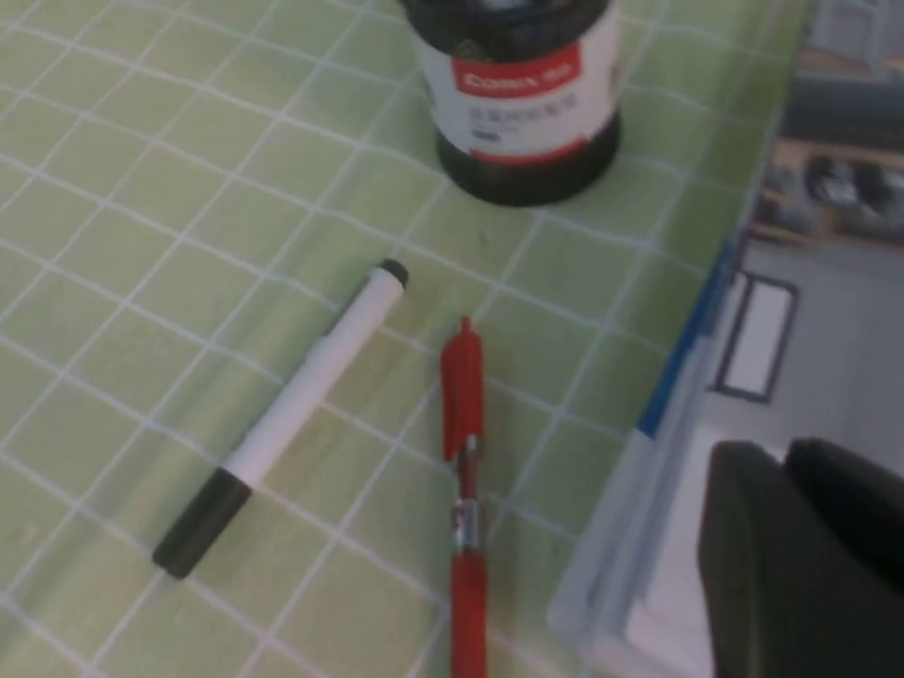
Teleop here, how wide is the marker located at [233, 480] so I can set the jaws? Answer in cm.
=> 1.4 centimeters
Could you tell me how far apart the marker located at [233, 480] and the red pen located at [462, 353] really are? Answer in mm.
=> 97 millimeters
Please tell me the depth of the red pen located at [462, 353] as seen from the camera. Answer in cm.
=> 32.8 centimeters
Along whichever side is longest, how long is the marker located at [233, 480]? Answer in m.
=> 0.145 meters
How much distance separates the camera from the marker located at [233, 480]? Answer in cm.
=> 30.7 centimeters
